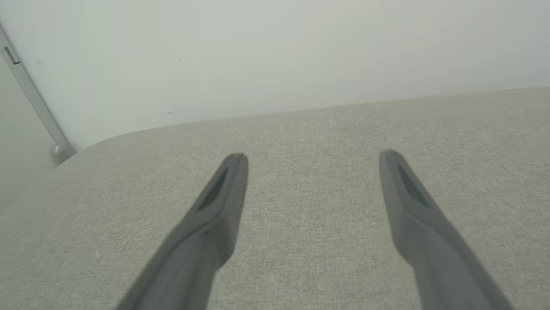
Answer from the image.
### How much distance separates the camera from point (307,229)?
0.270 meters

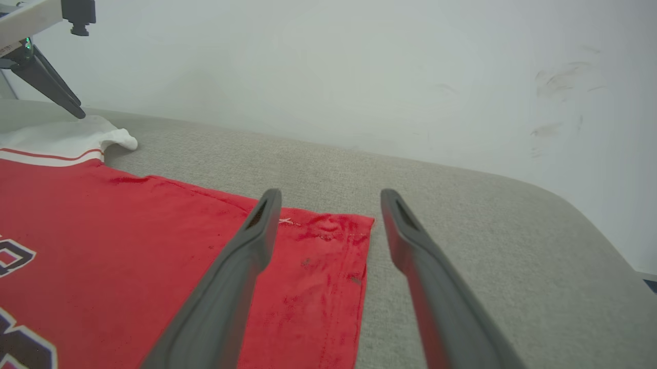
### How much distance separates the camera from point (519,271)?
0.206 meters

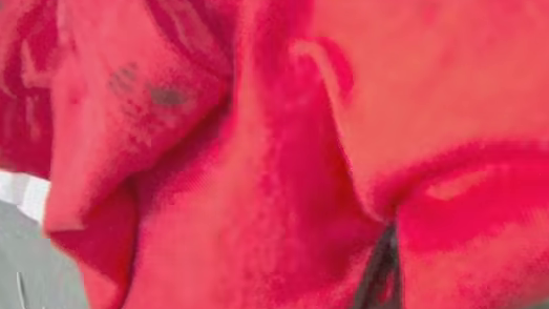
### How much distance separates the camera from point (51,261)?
0.246 meters

